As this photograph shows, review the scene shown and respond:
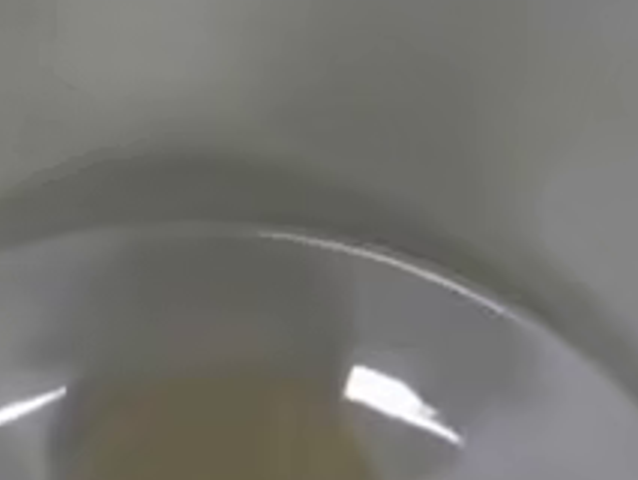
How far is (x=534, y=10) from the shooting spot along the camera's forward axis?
0.287 metres

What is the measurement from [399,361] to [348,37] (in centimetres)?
8.7

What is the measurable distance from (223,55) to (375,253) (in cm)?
6.6

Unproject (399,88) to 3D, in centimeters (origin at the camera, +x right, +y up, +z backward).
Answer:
(2.0, 3.9, -27.3)

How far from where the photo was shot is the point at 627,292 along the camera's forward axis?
0.929ft

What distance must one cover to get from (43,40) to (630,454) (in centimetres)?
18.4

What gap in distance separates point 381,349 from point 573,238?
6.9 centimetres

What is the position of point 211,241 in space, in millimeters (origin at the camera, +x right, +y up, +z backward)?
(-26, -1, -230)

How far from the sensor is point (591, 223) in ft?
0.928

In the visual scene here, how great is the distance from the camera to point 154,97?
0.253m

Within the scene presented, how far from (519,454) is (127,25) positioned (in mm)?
149

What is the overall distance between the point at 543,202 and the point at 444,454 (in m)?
0.075

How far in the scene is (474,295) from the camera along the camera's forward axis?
0.252 metres

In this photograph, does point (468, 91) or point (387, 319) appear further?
point (468, 91)

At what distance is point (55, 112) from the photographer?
245 mm

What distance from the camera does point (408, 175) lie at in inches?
10.61

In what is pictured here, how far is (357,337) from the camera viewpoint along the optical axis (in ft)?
0.802

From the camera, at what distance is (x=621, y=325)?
28.1cm

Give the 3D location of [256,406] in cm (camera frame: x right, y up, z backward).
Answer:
(-1.6, -4.1, -23.8)
